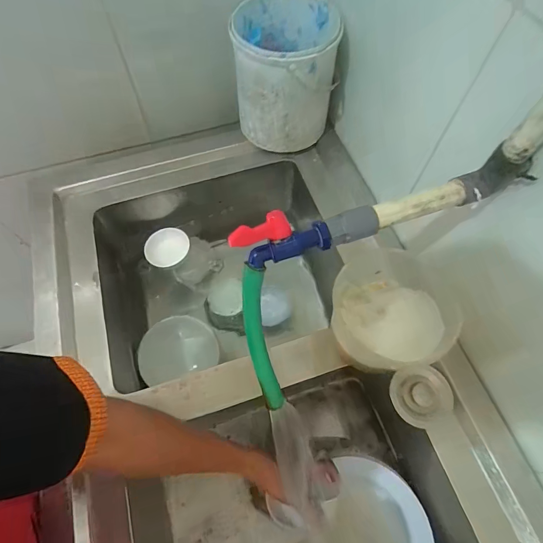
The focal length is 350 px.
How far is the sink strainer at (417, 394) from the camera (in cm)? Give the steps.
Opposite edges: (389, 397), (454, 397)
Actual size: about 9.0 cm
Size in pixels = 454 - 389 = 65 px
Depth = focal length * actual size / size in pixels = 350 * 9.0 / 65 = 48.5 cm
